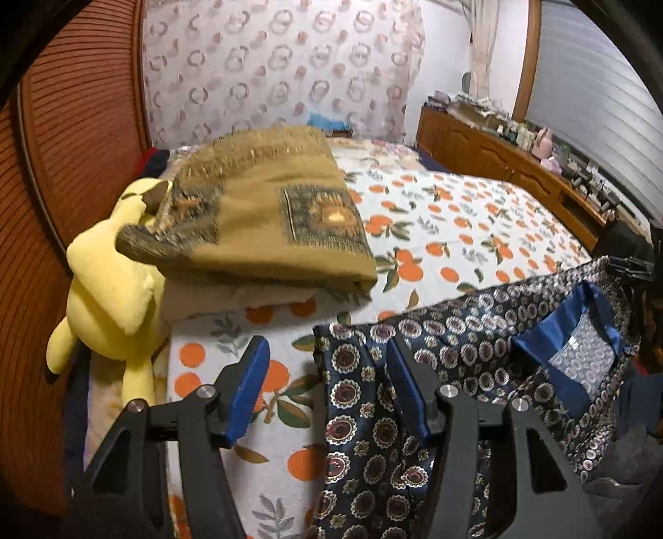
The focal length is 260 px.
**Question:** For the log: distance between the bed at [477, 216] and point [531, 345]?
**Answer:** It's about 23.6 cm.

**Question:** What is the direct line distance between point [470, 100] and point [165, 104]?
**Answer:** They're about 232.4 cm apart.

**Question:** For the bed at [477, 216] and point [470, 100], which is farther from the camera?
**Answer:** Point [470, 100] is the more distant one.

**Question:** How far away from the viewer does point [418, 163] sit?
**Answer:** That's 123.8 cm.

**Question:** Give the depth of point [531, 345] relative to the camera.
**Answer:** Point [531, 345] sits about 15.4 cm away.

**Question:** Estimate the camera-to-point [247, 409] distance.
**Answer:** About 7.9 cm from the camera.

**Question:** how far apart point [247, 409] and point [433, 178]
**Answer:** About 45.0 cm, straight-line.

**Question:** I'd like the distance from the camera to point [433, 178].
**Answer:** Somewhere near 40.6 cm.

